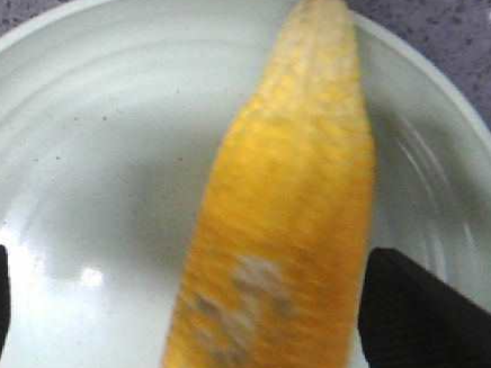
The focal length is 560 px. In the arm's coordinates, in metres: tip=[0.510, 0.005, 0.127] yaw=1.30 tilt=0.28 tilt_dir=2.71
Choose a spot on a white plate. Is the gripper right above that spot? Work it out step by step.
White plate: pixel (64, 149)
Where the gripper would land: (191, 271)
Gap right in the image ≈ -0.038 m
Gap up in the image ≈ 0.023 m
Image right, in the arm's axes = (cos(yaw), sin(yaw)) = (cos(1.30), sin(1.30)) = (0.267, 0.964)
Image up, in the arm's axes = (-sin(yaw), cos(yaw)) = (-0.964, 0.267)
Move = gap right * image right + gap up * image up = -0.038 * (0.267, 0.964) + 0.023 * (-0.964, 0.267) = (-0.032, -0.030) m
Target = tip + move = (0.510, 0.005) + (-0.032, -0.030) = (0.478, -0.025) m
Length of the move = sqrt((-0.032)^2 + (-0.030)^2) = 0.044 m
Lined up (within 0.02 m)? 0.044 >= 0.02, so no
